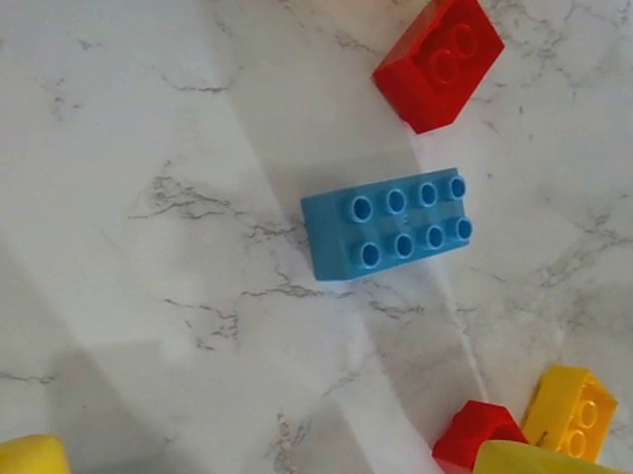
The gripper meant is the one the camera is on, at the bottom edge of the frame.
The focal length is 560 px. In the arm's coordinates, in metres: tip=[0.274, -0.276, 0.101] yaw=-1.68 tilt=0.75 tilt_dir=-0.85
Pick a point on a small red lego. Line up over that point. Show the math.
Small red lego: pixel (445, 53)
Where the gripper would land: (120, 391)
Gap right in the picture ~ 0.115 m
Gap up in the picture ~ 0.122 m
Picture right, in the arm's axes = (cos(yaw), sin(yaw)) = (cos(-1.68), sin(-1.68)) = (-0.109, -0.994)
Picture up, in the arm's axes = (-sin(yaw), cos(yaw)) = (0.994, -0.109)
Move = gap right * picture right + gap up * picture up = 0.115 * (-0.109, -0.994) + 0.122 * (0.994, -0.109) = (0.109, -0.128) m
Target = tip + move = (0.274, -0.276) + (0.109, -0.128) = (0.383, -0.404) m
Distance to move = sqrt(0.109**2 + (-0.128)**2) = 0.168 m
Lined up before the move (within 0.02 m)? 0.168 >= 0.02, so no
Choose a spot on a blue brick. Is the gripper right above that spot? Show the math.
Blue brick: pixel (367, 229)
Where the gripper would land: (120, 391)
Gap right in the picture ~ 0.081 m
Gap up in the picture ~ 0.053 m
Picture right, in the arm's axes = (cos(yaw), sin(yaw)) = (cos(-1.68), sin(-1.68)) = (-0.109, -0.994)
Picture up, in the arm's axes = (-sin(yaw), cos(yaw)) = (0.994, -0.109)
Move = gap right * picture right + gap up * picture up = 0.081 * (-0.109, -0.994) + 0.053 * (0.994, -0.109) = (0.044, -0.086) m
Target = tip + move = (0.274, -0.276) + (0.044, -0.086) = (0.318, -0.362) m
Distance to move = sqrt(0.044**2 + (-0.086)**2) = 0.097 m
Lined up (within 0.02 m)? 0.097 >= 0.02, so no
